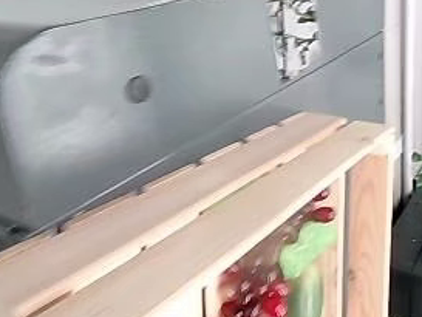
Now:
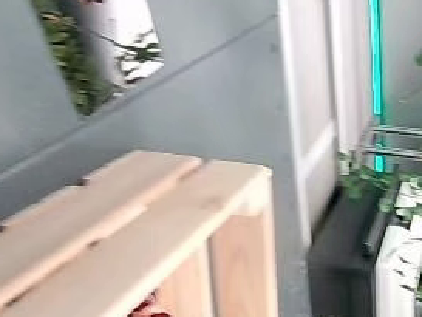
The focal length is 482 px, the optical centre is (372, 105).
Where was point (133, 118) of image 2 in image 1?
[303, 90]
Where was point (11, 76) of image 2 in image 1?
[256, 52]
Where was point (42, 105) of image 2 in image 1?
[266, 72]
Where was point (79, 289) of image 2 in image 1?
[298, 172]
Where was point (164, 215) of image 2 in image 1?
[333, 145]
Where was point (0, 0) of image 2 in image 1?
[257, 8]
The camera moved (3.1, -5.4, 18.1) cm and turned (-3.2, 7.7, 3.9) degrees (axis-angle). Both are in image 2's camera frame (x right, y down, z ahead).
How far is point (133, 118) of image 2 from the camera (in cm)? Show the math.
In image 1: (303, 90)
Lens distortion: small
Corrected for the turn = (303, 90) rotated by (3.2, -7.7, -3.9) degrees = (233, 69)
Disparity in x = 233 - 133 = 100 px
Pixels from centre = 233 - 372 = -139 px
Depth = (focal length × move right - pixels from centre × move ahead) / disparity = (482 × 3.1 - (-139) × 18.1) / 100 = (1494.2 - (-2515.9)) / 100 = 4010.1 / 100 = 40.1 cm
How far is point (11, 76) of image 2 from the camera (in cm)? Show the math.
In image 1: (256, 52)
Lens distortion: small
Corrected for the turn = (256, 52) rotated by (3.2, -7.7, -3.9) degrees = (179, 32)
Disparity in x = 179 - 11 = 168 px
Pixels from centre = 179 - 372 = -193 px
Depth = (focal length × move right - pixels from centre × move ahead) / disparity = (482 × 3.1 - (-193) × 18.1) / 168 = (1494.2 - (-3493.3)) / 168 = 4987.5 / 168 = 29.7 cm
